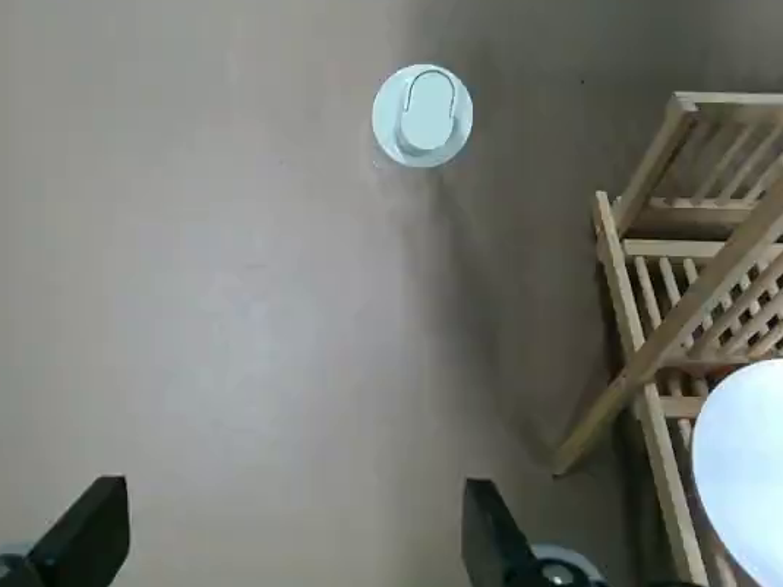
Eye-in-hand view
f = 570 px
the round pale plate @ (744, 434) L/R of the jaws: right
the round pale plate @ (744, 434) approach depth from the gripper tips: 26.4 cm
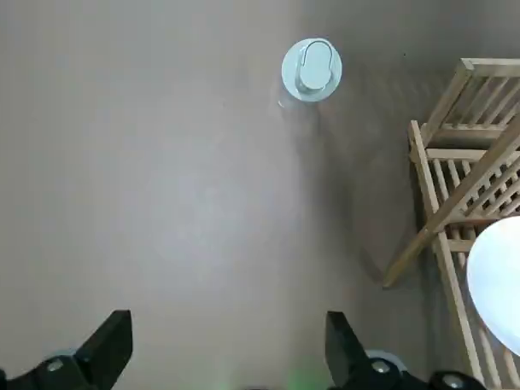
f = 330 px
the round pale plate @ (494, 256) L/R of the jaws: right
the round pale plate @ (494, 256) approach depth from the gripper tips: 26.9 cm
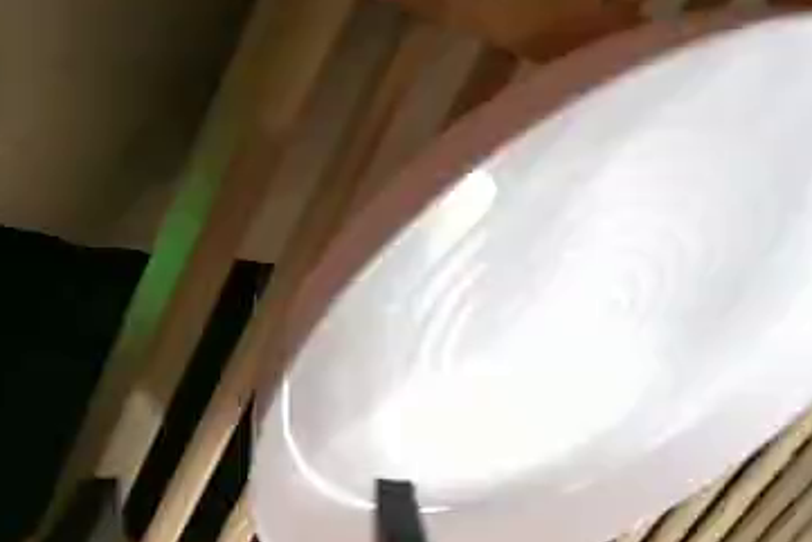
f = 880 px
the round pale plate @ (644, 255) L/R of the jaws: right
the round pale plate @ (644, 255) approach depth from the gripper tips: 7.4 cm
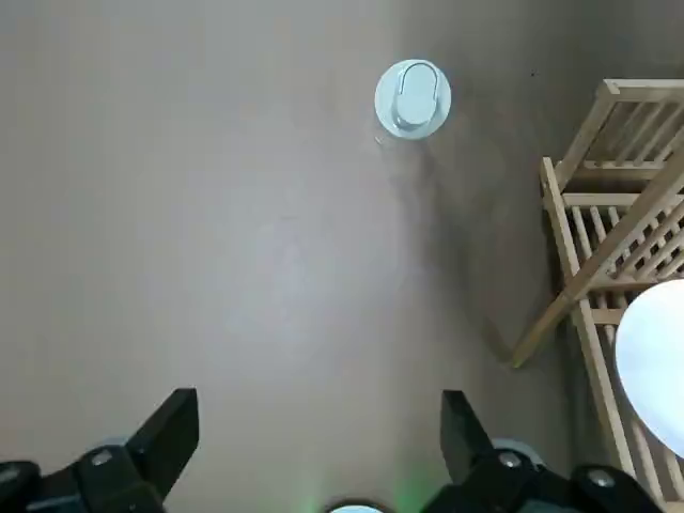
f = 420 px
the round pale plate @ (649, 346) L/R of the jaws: right
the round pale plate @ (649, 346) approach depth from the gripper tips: 25.7 cm
